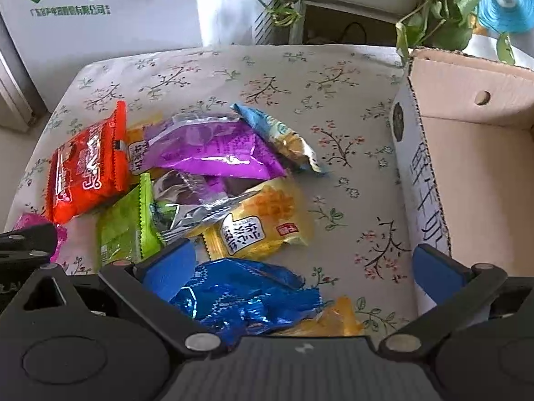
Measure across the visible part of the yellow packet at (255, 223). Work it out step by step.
Actual span ≈ 8.4 cm
Endpoints: (204, 241), (305, 206)
Apparent span = √((305 - 204)² + (241 - 206)²) = 107 px
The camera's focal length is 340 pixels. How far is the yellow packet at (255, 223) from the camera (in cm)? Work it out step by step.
Distance from the camera = focal length · actual span / apparent span = 340 · 8.4 / 107 = 26.7 cm
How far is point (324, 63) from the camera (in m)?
0.418
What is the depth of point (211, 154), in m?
0.231
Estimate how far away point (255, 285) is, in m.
0.179
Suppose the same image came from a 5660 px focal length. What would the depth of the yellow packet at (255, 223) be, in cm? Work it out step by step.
Distance from the camera = focal length · actual span / apparent span = 5660 · 8.4 / 107 = 444.3 cm
